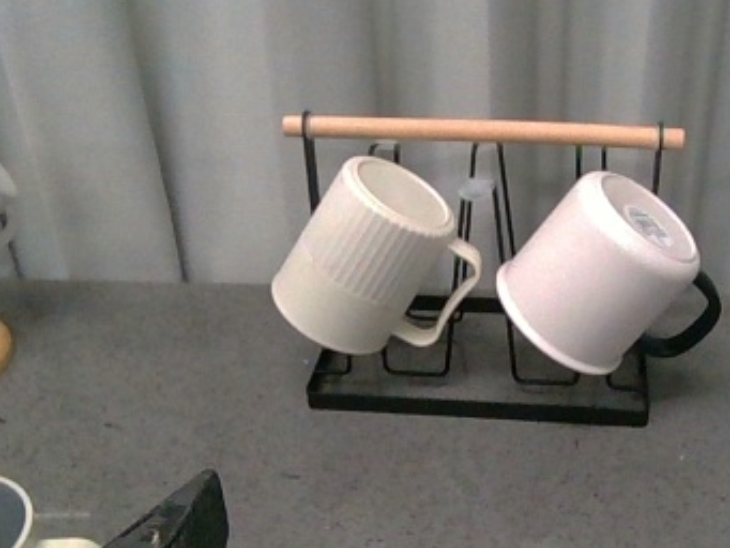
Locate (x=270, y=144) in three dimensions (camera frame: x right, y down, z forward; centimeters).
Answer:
(-6.9, -9.8, 66.8)

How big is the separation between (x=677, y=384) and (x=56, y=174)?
49.7 cm

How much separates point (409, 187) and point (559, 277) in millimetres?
112

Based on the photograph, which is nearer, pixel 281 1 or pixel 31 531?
pixel 31 531

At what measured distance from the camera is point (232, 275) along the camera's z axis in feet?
2.462

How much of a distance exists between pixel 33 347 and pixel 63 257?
10.4cm

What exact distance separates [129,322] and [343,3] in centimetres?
29.4

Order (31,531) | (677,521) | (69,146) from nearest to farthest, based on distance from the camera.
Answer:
(31,531), (677,521), (69,146)

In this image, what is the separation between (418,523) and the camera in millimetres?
476

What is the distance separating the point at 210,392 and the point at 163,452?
6.3cm

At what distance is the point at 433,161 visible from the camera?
0.585 meters

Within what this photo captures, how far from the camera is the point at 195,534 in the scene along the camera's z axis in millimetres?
91

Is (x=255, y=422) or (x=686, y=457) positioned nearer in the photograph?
(x=686, y=457)

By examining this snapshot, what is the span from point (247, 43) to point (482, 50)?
0.551ft

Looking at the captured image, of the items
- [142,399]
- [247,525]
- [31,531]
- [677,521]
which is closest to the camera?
[31,531]

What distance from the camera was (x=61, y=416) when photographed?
1.951 feet

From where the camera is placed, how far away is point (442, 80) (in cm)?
63.9

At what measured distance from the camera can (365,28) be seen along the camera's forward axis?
0.642 meters

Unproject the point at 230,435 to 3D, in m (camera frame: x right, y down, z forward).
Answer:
(-0.085, 0.104, 0.559)

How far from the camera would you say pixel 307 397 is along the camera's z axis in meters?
0.580

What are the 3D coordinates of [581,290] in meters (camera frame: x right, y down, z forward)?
(0.121, 0.009, 0.465)

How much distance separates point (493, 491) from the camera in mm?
492

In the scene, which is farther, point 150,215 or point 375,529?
point 150,215
